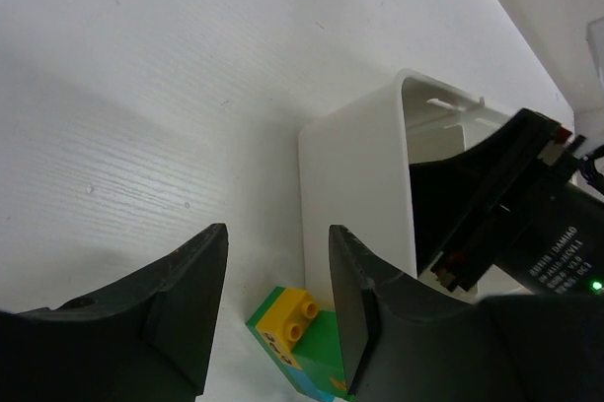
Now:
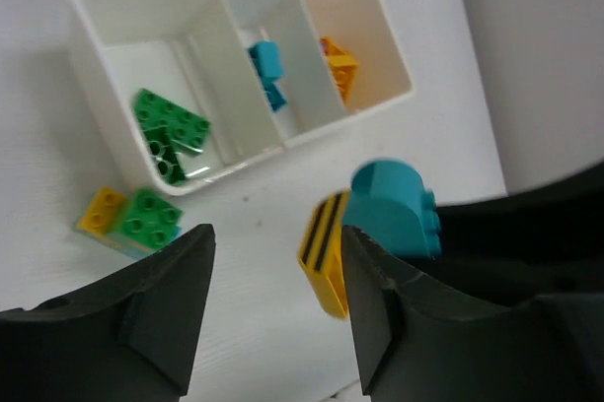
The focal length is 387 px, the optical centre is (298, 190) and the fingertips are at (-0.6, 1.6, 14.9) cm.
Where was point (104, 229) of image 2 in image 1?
[293, 345]
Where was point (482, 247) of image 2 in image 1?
out of view
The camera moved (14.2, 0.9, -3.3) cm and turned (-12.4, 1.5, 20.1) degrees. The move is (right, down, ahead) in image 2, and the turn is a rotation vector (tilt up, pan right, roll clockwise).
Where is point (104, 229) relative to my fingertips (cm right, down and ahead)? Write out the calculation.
In image 1: (293, 345)
Lens distortion: small
Corrected for the turn = (293, 345) rotated by (12.4, -1.5, -20.1) degrees = (320, 250)
Shift in x = 320 - 104 = 216 px
Pixels from centre = 320 - 298 = 22 px
Depth = (focal length * move right - pixels from centre * move ahead) / shift = (387 * 14.2 - 22 * (-3.3)) / 216 = (5495.4 - (-72.6)) / 216 = 5568 / 216 = 25.8 cm
Right of the camera ~ -13.1 cm
Down from the camera ~ 2.6 cm
From the fingertips = (right, down, depth) - fingertips = (-13.1, 2.6, 25.8) - (-0.6, 1.6, 14.9) = (-12.5, 1.0, 10.9) cm
Is that point where the fingertips would close? no
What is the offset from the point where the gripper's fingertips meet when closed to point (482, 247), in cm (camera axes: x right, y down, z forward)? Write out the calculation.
In image 1: out of view, so can't triangulate
Depth by eye ~ 21.5 cm
Right of the camera = (x - centre x) * depth / focal length = (482 - 298) * 21.5 / 387 = 10.2 cm
Down from the camera = (y - centre y) * depth / focal length = (247 - 190) * 21.5 / 387 = 3.2 cm
From the fingertips = (right, down, depth) - fingertips = (10.2, 3.2, 21.5) - (-0.6, 1.6, 14.9) = (10.8, 1.6, 6.6) cm
Is that point where the fingertips would close? no
